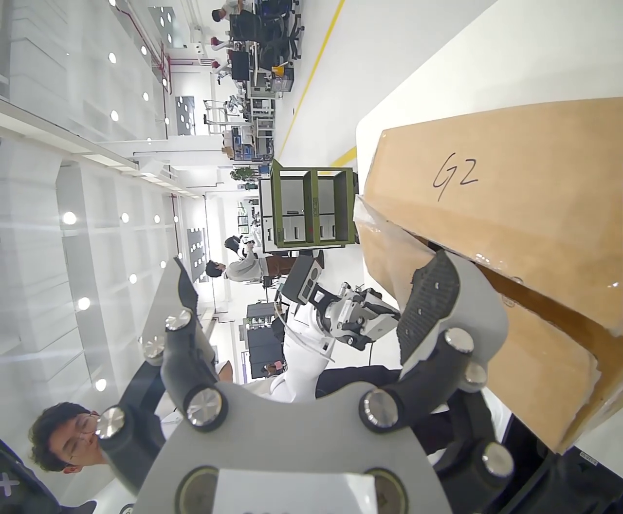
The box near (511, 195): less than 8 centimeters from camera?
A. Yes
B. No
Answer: B
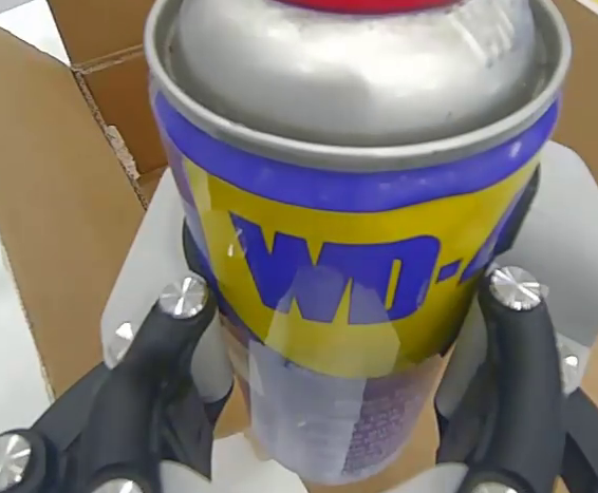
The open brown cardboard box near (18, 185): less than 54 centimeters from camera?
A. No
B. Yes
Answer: B
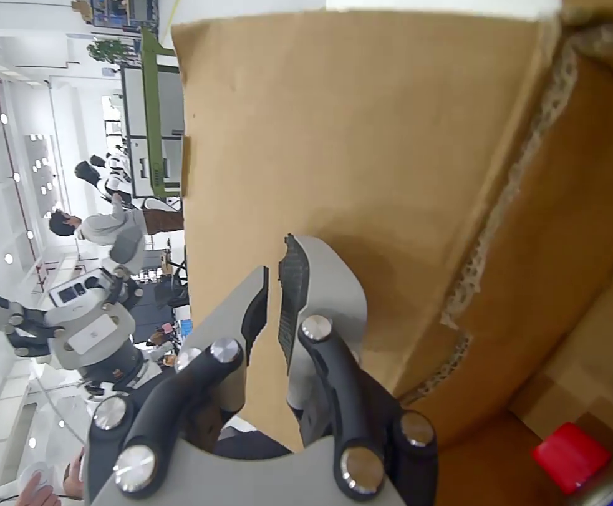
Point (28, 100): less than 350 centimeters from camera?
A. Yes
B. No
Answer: B
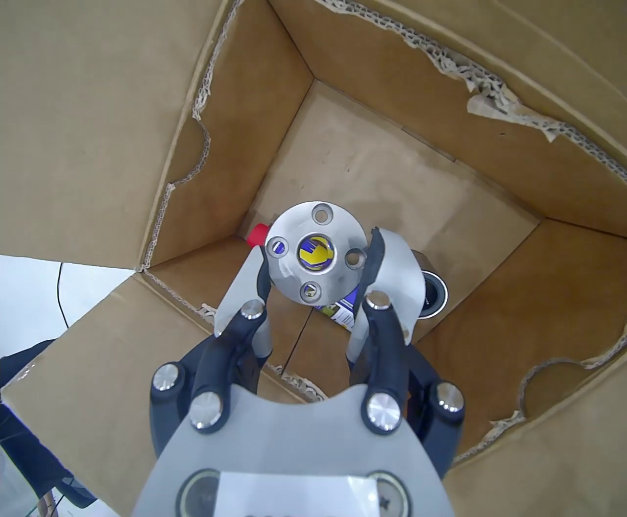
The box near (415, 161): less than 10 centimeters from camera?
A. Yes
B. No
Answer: B
